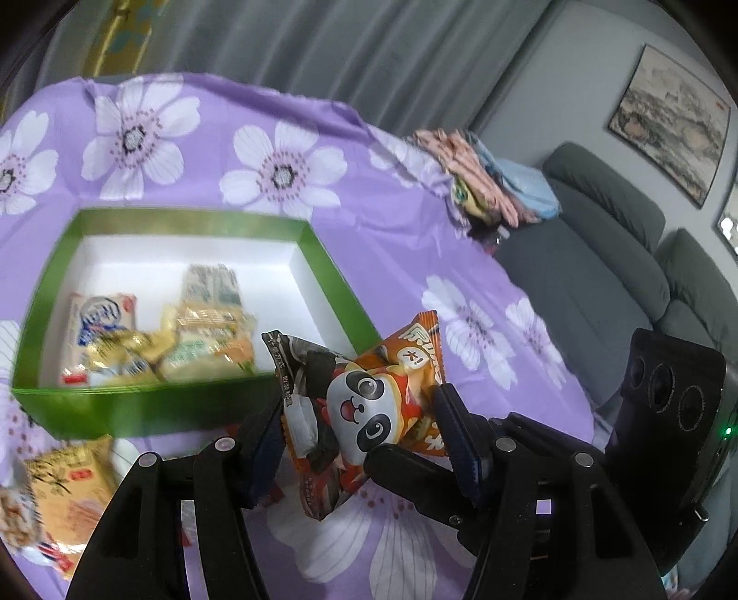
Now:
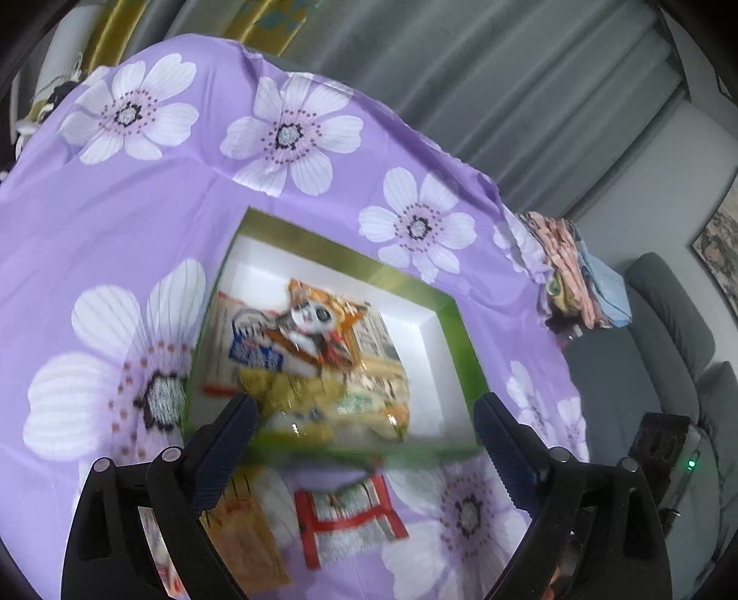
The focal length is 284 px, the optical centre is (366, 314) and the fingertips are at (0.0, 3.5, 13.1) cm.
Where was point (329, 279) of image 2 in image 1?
[180, 247]
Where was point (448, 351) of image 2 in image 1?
[316, 280]
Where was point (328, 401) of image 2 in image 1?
[158, 354]
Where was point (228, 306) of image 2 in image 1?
[79, 303]
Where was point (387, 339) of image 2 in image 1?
[230, 286]
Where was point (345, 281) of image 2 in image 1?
[196, 243]
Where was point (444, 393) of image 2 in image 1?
[321, 324]
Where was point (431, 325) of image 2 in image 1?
[296, 259]
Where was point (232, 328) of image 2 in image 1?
[81, 319]
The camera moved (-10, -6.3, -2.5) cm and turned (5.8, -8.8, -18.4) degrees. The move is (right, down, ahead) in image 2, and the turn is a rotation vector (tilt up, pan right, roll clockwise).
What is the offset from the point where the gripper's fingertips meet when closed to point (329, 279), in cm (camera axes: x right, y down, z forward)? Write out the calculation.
In image 1: (180, 247)
Lens distortion: too large to triangulate
Estimated depth ≈ 30.6 cm
Right of the camera ≈ -4.1 cm
Down from the camera ≈ -3.9 cm
Offset = (right, down, depth) − fingertips = (-4.1, -3.9, 30.6) − (0.0, 3.5, 13.1) = (-4.1, -7.4, 17.5) cm
Would the fingertips close on that exact spot? no
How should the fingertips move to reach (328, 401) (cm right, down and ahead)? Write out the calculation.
In image 1: (158, 354)
Lens distortion: too large to triangulate
Estimated depth ≈ 21.2 cm
Right of the camera ≈ -2.9 cm
Down from the camera ≈ 6.7 cm
Offset = (right, down, depth) − fingertips = (-2.9, 6.7, 21.2) − (0.0, 3.5, 13.1) = (-2.9, 3.2, 8.1) cm
Would the fingertips close on that exact spot? no
